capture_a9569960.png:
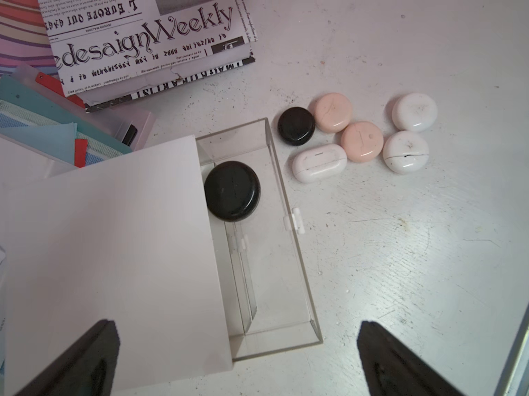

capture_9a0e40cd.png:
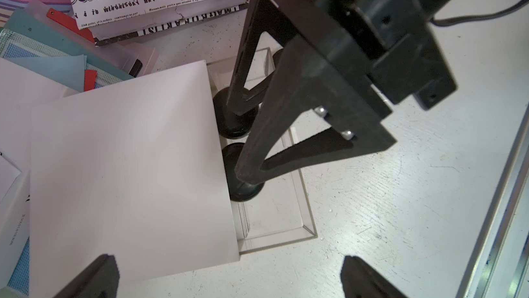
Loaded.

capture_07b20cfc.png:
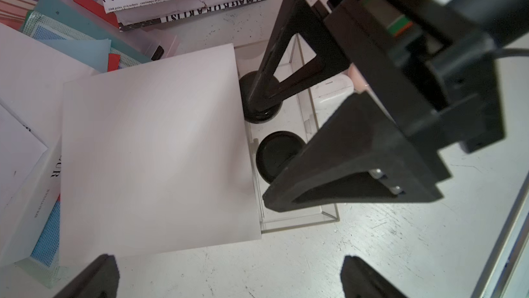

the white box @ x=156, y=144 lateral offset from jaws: left by 0.070 m
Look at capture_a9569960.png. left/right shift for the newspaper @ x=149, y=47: left by 0.126 m
